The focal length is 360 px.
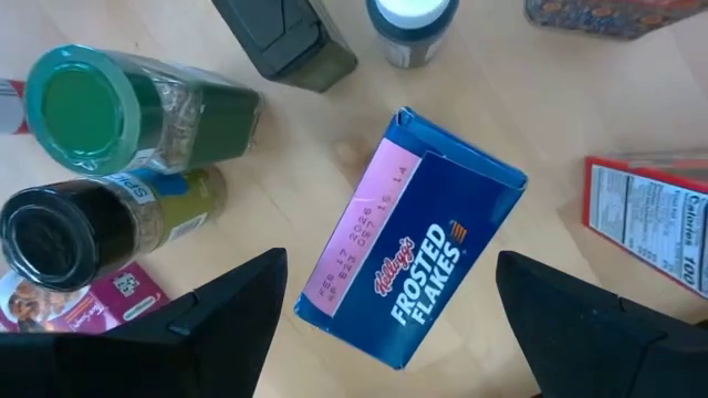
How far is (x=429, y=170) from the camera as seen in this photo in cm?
9.3

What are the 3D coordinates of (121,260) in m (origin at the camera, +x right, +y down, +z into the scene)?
(-0.102, 0.025, 0.154)

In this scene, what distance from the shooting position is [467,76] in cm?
20.5

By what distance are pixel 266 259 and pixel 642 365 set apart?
0.080 m

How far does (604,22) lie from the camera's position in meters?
0.171

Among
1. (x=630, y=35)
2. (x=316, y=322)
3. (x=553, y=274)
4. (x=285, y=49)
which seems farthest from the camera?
(x=630, y=35)

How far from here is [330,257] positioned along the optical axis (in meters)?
0.106

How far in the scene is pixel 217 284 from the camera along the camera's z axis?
78 millimetres

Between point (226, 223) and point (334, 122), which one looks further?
point (226, 223)

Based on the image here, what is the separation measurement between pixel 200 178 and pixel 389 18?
0.481ft

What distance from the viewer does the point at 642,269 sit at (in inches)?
8.50

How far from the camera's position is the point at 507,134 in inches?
8.22

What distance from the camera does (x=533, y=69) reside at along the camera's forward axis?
0.654 feet

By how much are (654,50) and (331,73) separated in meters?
0.173

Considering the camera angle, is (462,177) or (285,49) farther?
(285,49)

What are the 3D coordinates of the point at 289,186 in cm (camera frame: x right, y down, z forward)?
(-4.4, -1.1, 23.3)

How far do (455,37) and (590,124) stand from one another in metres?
0.091
